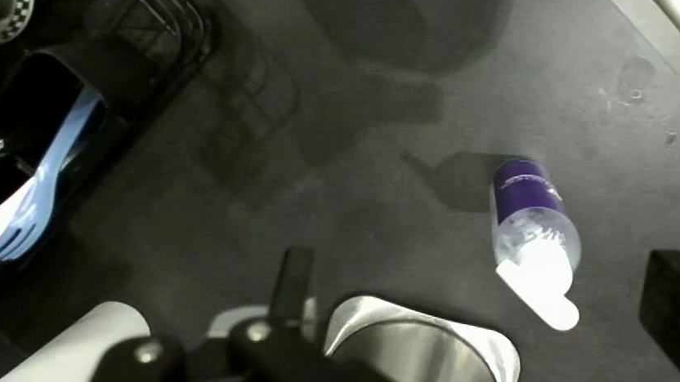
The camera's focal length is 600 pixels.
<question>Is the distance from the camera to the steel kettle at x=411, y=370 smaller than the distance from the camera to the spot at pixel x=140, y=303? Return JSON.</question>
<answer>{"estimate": true}</answer>
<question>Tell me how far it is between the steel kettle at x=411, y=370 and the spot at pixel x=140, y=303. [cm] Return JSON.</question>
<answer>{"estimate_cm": 27.4}</answer>
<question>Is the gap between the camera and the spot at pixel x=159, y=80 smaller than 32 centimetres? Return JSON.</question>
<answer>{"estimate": false}</answer>
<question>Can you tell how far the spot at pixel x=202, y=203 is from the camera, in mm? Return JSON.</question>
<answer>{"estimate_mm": 531}</answer>
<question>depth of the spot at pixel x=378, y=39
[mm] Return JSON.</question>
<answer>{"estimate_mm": 458}</answer>
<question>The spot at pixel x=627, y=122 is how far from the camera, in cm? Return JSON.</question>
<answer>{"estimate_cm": 43.4}</answer>
